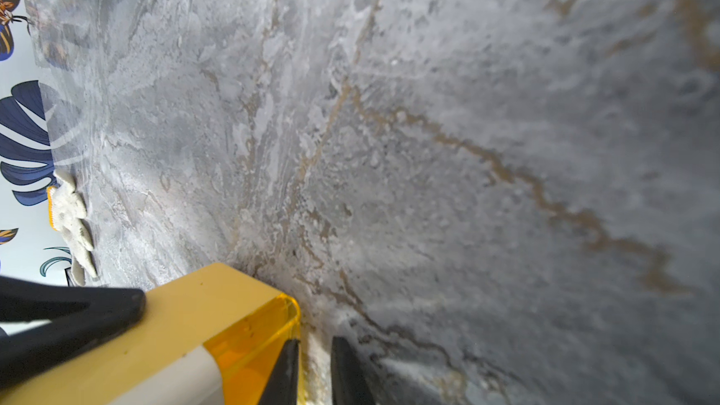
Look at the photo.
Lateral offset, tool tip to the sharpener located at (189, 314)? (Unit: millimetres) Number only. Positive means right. -47
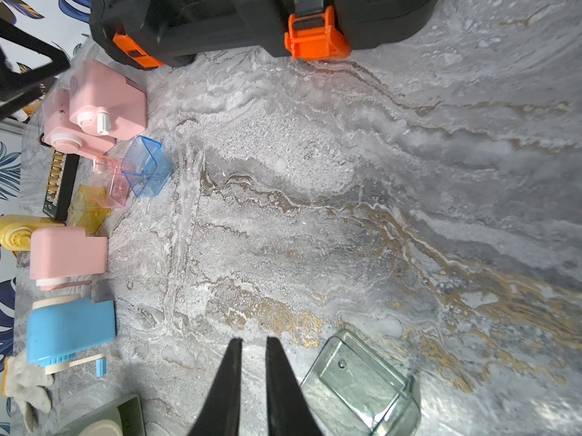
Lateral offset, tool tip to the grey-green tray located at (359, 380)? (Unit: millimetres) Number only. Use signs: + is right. 72
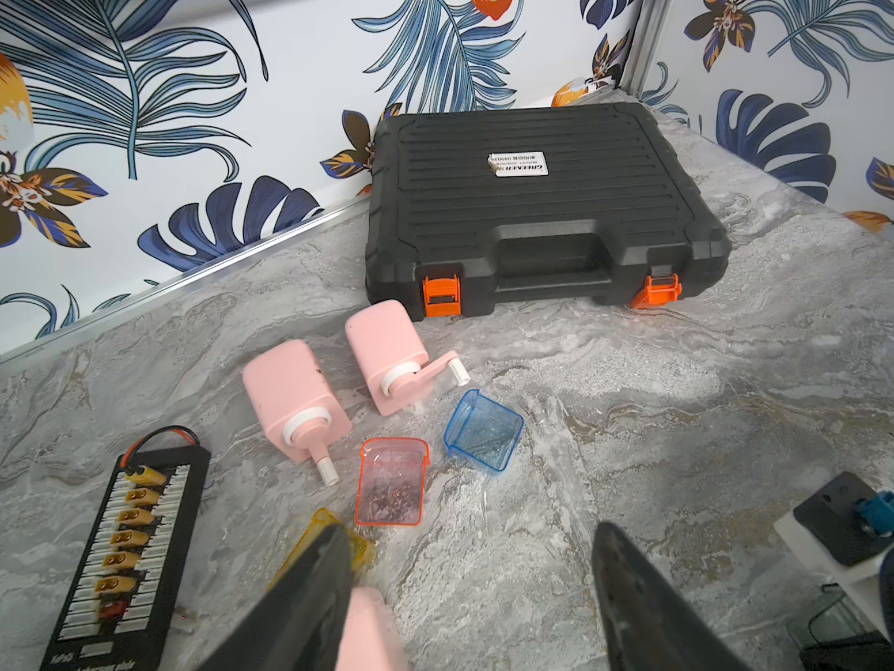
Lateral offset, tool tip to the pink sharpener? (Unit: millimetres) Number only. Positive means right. -54
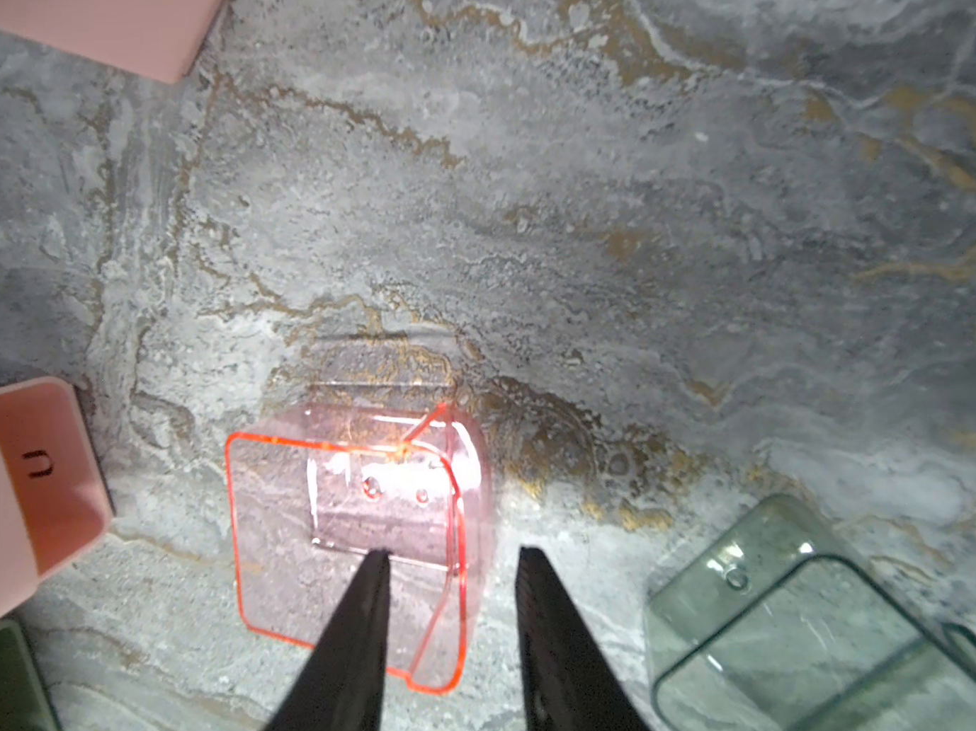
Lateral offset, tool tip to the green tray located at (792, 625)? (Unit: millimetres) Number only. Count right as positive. 82
